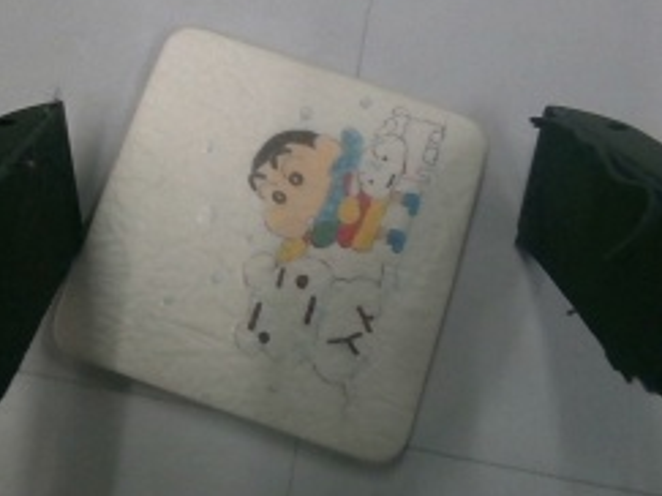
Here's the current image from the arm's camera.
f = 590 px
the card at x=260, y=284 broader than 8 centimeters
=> No
